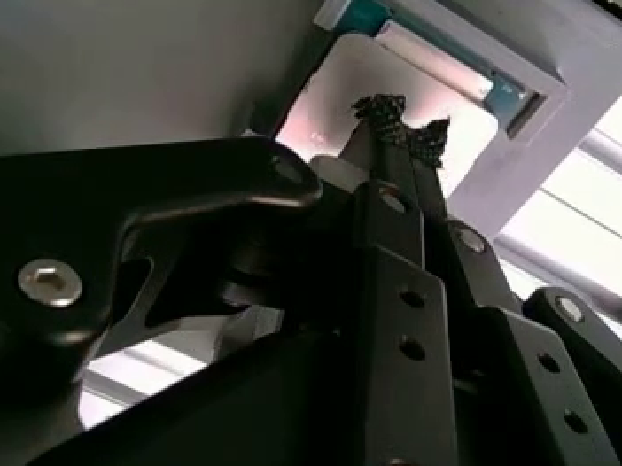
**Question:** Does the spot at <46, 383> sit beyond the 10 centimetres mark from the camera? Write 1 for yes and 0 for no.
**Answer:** 0

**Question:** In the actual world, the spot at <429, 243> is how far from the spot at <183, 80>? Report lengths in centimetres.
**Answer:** 8.0

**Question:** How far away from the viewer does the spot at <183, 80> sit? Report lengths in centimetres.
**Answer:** 17.2

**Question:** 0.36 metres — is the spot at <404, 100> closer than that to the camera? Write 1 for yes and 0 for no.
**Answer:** 1

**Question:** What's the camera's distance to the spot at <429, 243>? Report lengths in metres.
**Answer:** 0.127

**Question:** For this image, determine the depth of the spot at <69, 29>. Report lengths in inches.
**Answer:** 6.6

